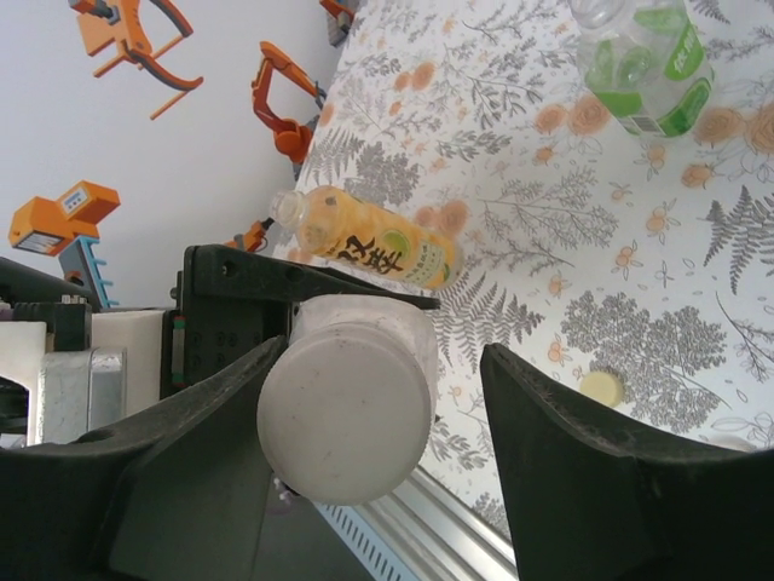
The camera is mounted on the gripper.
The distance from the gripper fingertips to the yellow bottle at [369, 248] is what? 277mm.
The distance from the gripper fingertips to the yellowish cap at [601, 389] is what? 282mm.
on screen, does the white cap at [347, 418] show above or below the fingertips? Below.
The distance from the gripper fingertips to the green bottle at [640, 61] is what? 265mm.
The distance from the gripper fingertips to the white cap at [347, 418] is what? 48mm.
